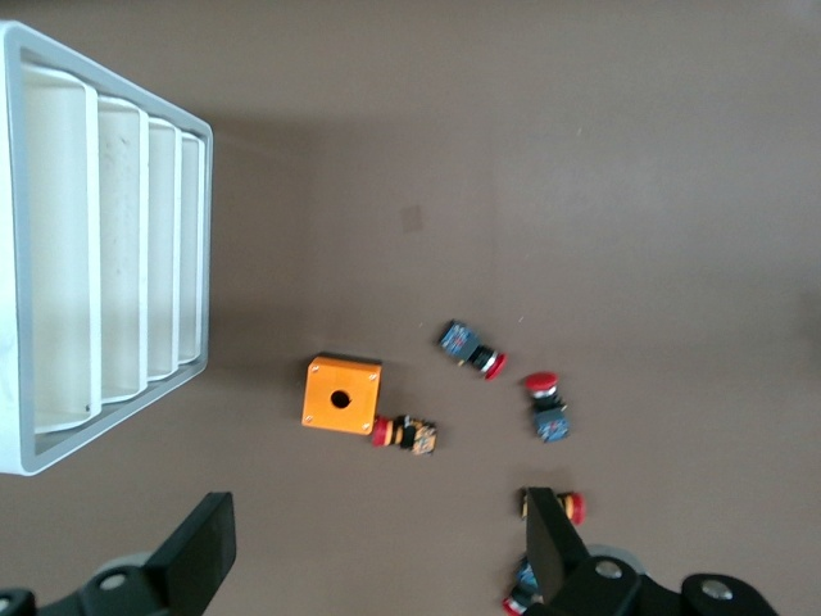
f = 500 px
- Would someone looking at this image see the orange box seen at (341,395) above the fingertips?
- Yes.
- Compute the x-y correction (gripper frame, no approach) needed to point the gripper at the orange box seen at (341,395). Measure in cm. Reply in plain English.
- You'd move 7.2 cm to the left and 6.4 cm down.
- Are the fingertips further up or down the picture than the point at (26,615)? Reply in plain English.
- In the picture, the fingertips appear further up.
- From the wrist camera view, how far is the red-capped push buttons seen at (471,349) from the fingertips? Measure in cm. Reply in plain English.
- 42.2 cm, roughly.
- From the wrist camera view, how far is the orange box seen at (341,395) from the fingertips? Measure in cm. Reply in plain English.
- Something like 39.9 cm.
